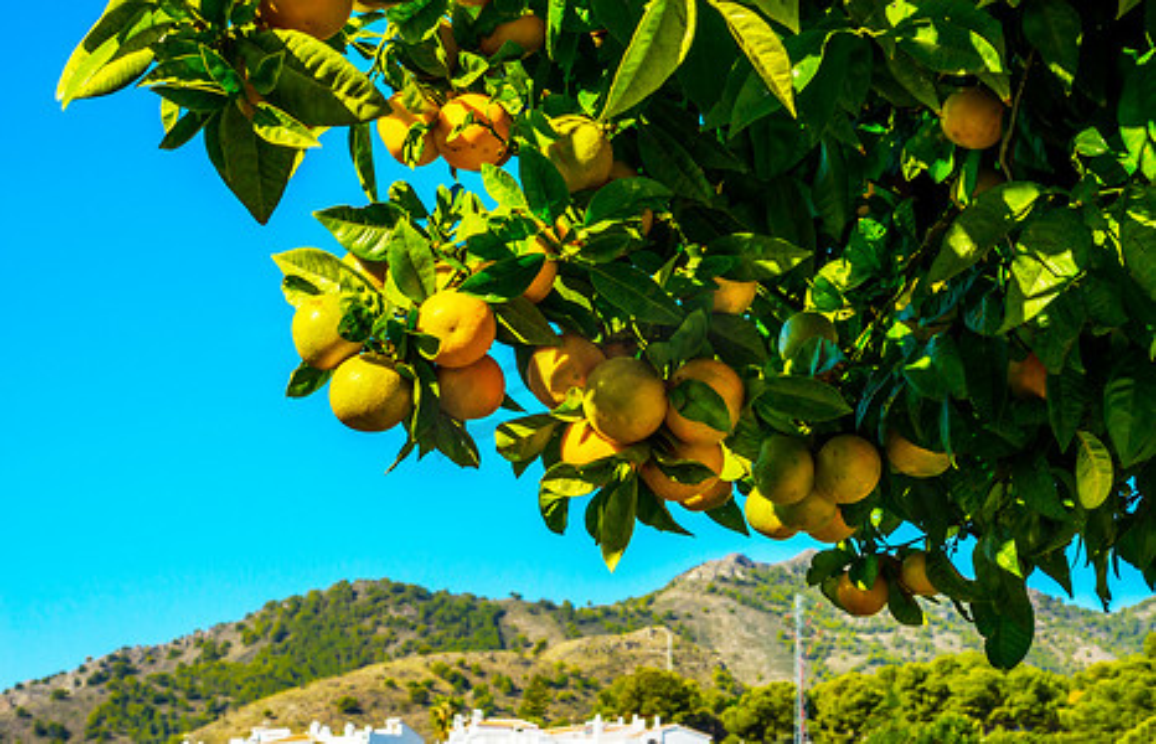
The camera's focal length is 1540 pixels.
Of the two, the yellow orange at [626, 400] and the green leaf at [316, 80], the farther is the yellow orange.
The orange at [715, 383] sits 1.4 m from the camera.
